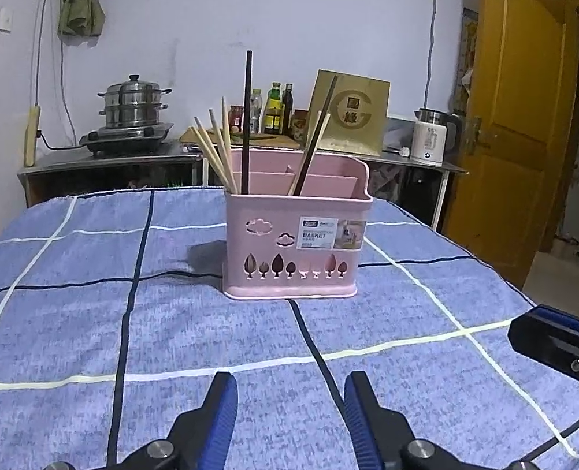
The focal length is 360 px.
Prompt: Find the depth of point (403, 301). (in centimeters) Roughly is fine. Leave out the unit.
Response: 38

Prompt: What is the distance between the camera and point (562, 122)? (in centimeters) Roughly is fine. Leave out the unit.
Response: 154

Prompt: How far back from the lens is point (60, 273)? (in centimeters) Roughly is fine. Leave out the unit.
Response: 37

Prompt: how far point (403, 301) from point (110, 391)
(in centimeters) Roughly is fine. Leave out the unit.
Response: 31

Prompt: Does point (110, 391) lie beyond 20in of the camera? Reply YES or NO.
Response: NO

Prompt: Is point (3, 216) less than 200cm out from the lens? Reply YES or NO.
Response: YES

